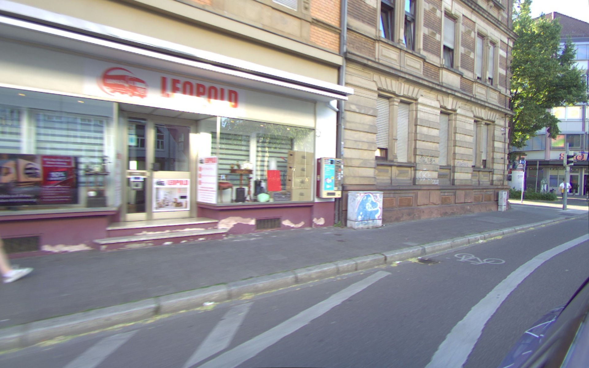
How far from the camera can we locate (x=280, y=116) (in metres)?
7.42

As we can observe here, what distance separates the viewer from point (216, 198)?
21.7 ft

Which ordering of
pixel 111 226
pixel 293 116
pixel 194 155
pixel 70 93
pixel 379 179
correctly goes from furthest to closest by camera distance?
pixel 379 179 → pixel 293 116 → pixel 194 155 → pixel 111 226 → pixel 70 93

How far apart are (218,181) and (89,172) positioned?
2.44m

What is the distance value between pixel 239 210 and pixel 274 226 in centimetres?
128

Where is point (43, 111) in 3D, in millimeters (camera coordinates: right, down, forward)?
(-4490, -1203, 5538)

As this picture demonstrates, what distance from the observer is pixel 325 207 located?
8325 mm

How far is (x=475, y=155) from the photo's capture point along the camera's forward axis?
45.5ft

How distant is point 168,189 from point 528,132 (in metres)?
34.7

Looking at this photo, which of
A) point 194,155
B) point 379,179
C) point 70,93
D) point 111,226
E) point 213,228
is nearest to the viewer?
point 70,93

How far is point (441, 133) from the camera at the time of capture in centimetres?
1180

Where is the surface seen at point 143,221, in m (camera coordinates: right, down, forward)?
(-3.11, 0.84, 6.45)

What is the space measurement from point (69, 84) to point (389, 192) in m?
8.59

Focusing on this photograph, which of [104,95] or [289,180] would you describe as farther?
[289,180]

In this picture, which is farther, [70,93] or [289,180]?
[289,180]

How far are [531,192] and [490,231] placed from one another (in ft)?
69.9

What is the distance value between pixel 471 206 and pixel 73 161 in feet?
45.0

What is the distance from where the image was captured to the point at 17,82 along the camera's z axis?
4.67m

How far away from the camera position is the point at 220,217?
6780 mm

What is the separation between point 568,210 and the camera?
1482 centimetres

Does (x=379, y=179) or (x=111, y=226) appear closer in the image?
(x=111, y=226)

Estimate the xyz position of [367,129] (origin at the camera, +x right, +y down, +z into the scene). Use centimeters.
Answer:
(233, -148, 924)

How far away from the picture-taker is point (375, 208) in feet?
28.6
